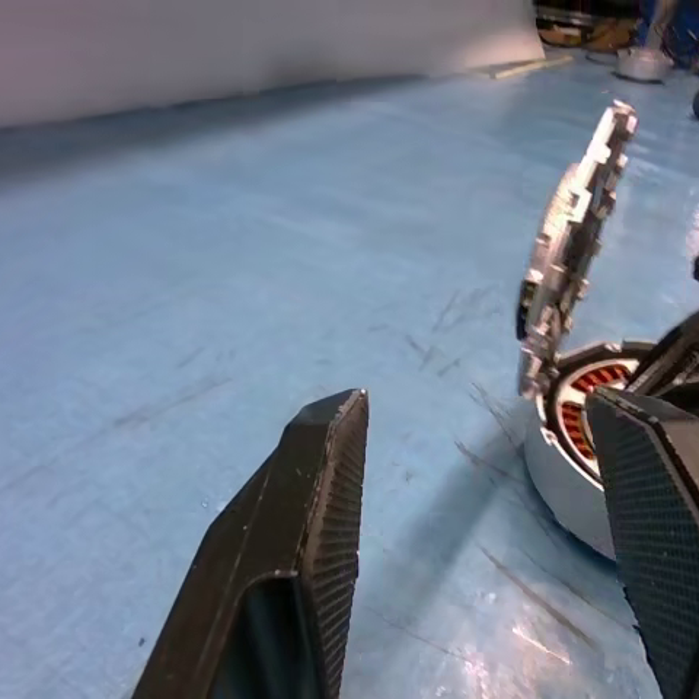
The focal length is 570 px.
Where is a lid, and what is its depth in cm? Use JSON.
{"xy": [567, 241], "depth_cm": 13.9}
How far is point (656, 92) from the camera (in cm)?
84.8
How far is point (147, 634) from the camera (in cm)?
14.8
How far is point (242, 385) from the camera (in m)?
0.23
